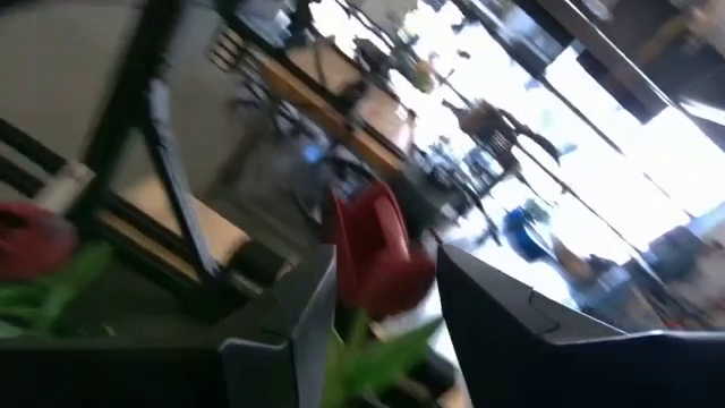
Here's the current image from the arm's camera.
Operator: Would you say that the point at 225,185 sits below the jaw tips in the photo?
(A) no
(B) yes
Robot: A
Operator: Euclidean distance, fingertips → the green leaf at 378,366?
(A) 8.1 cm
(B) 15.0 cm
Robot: B
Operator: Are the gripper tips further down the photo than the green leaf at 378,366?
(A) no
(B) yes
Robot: A
